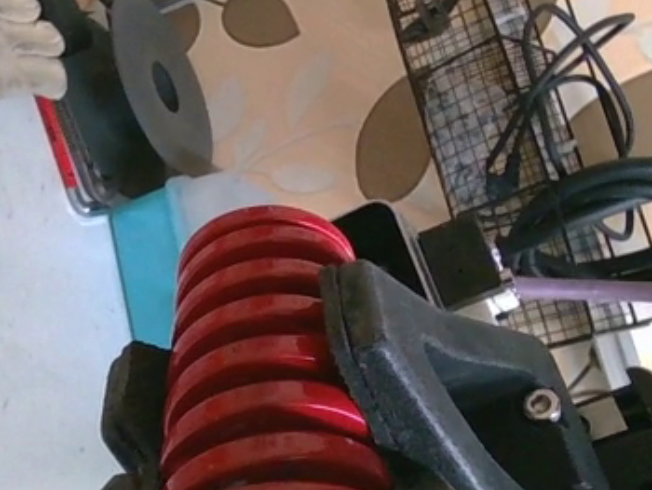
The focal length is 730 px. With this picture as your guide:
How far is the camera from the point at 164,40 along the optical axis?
2.505ft

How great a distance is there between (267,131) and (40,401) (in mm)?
410

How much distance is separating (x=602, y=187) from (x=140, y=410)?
0.496m

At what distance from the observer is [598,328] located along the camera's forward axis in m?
0.645

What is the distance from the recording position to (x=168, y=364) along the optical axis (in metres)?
0.103

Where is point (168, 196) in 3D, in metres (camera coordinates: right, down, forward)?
(-0.144, -0.044, 0.658)

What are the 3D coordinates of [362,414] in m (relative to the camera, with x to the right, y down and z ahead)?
(0.004, 0.020, 0.087)

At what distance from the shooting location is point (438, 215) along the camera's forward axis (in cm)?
74.1

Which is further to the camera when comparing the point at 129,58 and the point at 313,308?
the point at 129,58

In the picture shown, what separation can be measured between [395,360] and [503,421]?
55 mm

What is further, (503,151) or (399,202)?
(399,202)

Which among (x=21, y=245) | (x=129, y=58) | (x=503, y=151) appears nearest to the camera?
(x=21, y=245)

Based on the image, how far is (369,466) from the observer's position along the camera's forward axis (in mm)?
85

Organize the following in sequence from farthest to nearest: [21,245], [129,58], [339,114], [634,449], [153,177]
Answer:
1. [339,114]
2. [153,177]
3. [129,58]
4. [21,245]
5. [634,449]

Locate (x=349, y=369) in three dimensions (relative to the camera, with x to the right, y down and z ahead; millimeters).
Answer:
(3, 15, 85)

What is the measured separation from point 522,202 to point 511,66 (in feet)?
0.404

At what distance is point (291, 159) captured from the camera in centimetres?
79.8

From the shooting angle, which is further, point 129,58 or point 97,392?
point 129,58

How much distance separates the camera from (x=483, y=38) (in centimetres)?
65.2

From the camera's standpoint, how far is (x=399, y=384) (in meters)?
0.083

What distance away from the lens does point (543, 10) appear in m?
0.645

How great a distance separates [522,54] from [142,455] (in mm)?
605

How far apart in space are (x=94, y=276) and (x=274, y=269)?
1.830 ft
